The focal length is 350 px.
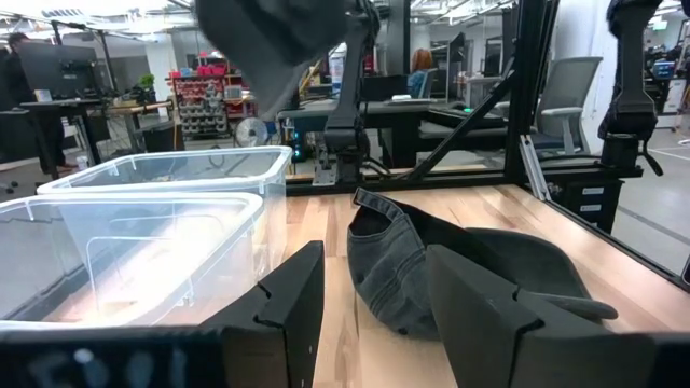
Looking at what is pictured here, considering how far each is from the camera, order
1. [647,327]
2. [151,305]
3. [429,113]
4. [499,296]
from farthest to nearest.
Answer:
1. [429,113]
2. [647,327]
3. [151,305]
4. [499,296]

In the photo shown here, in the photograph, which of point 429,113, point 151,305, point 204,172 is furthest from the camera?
point 429,113

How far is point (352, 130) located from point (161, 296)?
556 millimetres

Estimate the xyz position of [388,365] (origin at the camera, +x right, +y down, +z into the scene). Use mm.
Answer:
(34, 141, 292)

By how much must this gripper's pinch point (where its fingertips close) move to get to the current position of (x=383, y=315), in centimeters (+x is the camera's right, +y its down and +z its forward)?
(2.2, 8.7, 20.4)

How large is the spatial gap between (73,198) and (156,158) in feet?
0.539

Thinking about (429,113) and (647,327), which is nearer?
(647,327)

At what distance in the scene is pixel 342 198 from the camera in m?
0.672

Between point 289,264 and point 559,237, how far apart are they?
0.507 metres

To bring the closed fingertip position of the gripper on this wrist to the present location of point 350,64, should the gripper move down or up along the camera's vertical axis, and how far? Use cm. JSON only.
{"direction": "up", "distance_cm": 28.5}

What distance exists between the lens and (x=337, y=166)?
73.5 cm

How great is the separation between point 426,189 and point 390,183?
0.073 m

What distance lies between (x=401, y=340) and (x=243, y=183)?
0.227m

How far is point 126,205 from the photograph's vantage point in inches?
14.67

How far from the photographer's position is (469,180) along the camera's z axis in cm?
72.2

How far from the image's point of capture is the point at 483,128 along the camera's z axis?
2.568 ft

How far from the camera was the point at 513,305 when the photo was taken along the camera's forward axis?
68mm

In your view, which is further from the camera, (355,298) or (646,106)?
(646,106)

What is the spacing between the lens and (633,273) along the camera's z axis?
0.398 m

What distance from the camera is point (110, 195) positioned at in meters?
0.366

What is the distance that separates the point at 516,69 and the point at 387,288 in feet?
1.861

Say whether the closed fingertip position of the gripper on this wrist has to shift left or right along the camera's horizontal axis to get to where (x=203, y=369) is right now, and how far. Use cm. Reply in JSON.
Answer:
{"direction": "left", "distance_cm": 2.5}

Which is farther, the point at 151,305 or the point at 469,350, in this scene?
the point at 151,305

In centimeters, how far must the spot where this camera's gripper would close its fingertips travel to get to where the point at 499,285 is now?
4.0

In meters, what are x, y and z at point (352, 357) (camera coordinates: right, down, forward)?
(0.004, 0.139, 0.302)

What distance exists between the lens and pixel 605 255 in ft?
1.427

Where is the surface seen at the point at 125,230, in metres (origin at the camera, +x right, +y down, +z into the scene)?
(-0.247, 0.036, 0.385)
